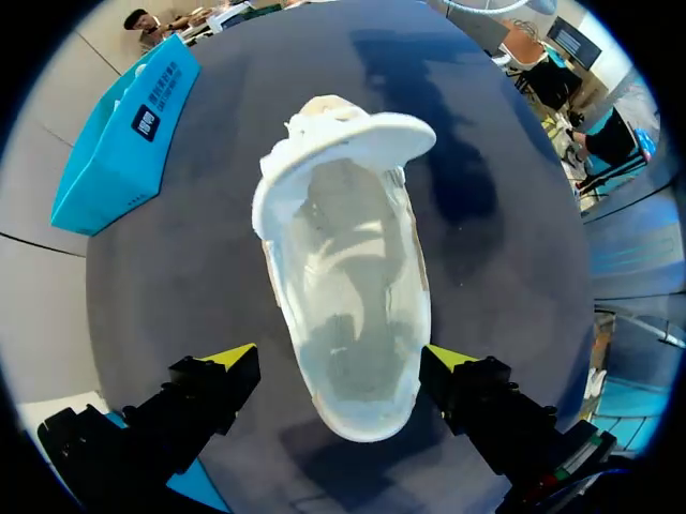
For this image, is the spot at (291, 78) less than 40 cm away from the camera?

yes

what is distance of the spot at (270, 105) to the camera

Maybe 25.5 cm.

Which object has the greater depth, the spot at (193, 297) or the spot at (487, 363)?

the spot at (193, 297)

Estimate, in the real 3D scene, the distance from the spot at (291, 78) to the spot at (487, 363).

They're about 40.3 cm apart.

If you stretched a string from the spot at (193, 297) straight to the spot at (270, 105), how long would it be?

It comes to 27.7 cm.

How much is the distance from the spot at (167, 285) to the spot at (285, 90)?

Looks like 32.0 cm.

Give me the depth of the spot at (167, 285).

Roughly 23.2 cm from the viewpoint.

If I'm looking through this camera, how far away is the spot at (285, 90)?

Roughly 25.8 cm from the viewpoint.

